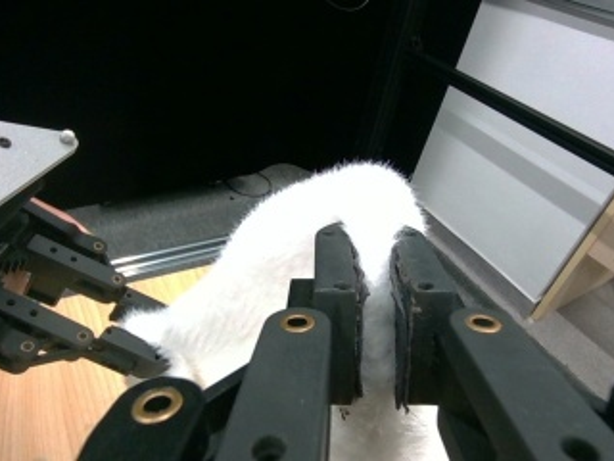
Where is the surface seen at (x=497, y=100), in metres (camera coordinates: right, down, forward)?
(0.491, -0.333, 1.041)

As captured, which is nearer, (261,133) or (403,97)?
(403,97)

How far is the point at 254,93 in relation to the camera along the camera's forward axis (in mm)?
1448

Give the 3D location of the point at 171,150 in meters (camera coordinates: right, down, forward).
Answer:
(-0.459, -0.272, 1.450)

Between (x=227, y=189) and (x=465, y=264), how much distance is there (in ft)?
3.344

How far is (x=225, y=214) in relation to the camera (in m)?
1.649

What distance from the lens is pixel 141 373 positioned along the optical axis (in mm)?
217

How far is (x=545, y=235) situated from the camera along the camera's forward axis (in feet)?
4.281

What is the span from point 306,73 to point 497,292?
1060 mm

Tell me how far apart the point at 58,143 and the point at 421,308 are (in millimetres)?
169

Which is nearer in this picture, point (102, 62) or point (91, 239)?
point (91, 239)

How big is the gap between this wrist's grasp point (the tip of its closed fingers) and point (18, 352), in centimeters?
16.4

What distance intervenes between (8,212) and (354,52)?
1508 mm

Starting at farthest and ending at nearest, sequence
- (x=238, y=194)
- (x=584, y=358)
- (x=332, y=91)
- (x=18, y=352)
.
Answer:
(x=238, y=194), (x=332, y=91), (x=584, y=358), (x=18, y=352)

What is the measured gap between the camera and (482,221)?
1.497m

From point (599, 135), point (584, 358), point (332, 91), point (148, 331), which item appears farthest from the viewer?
point (332, 91)

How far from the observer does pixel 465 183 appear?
4.997ft

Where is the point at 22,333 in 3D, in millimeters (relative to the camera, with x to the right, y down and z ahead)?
(-125, 45, 190)

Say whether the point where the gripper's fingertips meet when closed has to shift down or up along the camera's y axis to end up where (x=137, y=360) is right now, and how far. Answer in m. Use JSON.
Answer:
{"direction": "down", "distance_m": 0.059}

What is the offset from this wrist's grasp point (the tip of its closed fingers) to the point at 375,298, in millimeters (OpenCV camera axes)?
(0, 9, -16)

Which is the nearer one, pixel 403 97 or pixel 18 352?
pixel 18 352

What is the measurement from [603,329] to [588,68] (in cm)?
92.7

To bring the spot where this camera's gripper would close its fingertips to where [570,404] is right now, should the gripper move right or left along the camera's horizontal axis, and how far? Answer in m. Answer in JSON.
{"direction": "right", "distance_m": 0.018}

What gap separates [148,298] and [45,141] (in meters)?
0.100

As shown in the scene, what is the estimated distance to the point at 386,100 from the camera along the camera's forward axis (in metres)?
1.366

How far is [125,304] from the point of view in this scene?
0.231 metres

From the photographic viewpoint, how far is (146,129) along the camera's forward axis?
135.5 centimetres
